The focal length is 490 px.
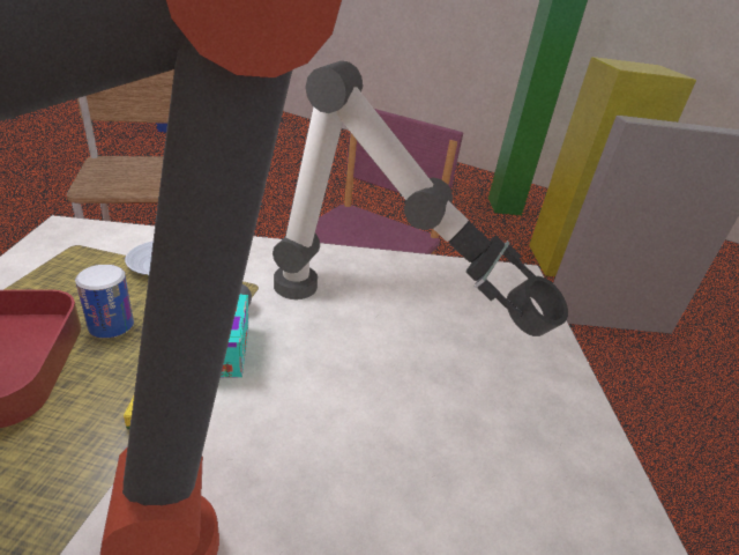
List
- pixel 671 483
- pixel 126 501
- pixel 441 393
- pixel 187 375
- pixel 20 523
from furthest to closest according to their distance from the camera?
pixel 671 483 > pixel 441 393 > pixel 20 523 > pixel 126 501 > pixel 187 375

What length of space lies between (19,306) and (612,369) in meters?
2.003

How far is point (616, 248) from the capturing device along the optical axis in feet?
6.666

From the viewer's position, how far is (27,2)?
27.8 cm

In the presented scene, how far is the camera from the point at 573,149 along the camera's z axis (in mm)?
2400

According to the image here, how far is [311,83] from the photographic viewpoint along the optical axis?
0.778 metres

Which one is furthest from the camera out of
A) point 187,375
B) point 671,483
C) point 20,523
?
point 671,483

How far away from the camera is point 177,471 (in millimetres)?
458

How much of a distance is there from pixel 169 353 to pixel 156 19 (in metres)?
0.231

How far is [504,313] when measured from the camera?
1052 mm

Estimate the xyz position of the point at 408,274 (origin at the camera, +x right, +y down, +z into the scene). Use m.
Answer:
(0.089, -0.007, 1.141)

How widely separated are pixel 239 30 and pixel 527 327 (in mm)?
713

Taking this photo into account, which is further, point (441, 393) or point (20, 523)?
point (441, 393)

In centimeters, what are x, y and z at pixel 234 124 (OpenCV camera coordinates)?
(-8.1, -9.2, 29.6)

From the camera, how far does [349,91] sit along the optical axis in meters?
0.777

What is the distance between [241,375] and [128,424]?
0.587 feet

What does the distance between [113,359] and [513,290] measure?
689mm

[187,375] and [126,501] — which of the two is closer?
[187,375]

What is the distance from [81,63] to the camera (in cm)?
29.0

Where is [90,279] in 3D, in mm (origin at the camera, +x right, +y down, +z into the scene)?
(-458, 3, 811)

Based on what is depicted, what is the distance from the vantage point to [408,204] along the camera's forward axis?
0.842 m

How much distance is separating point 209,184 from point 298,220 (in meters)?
0.615
